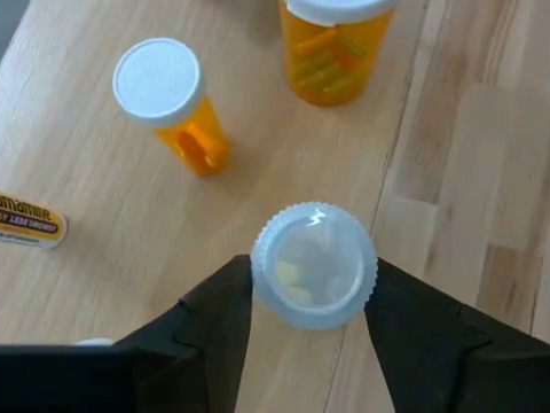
**Before grasping the small orange vial seen at <158, 86>, should you move the gripper right? True or false?**
false

**How far ahead of the fingertips is the small orange vial seen at <158, 86>, measured along the gripper's pointing direction?**
around 1.8 centimetres

**For the gripper to line up with the small orange vial seen at <158, 86>, what vertical move in the end effector's frame is needed?**
up by 5.2 centimetres

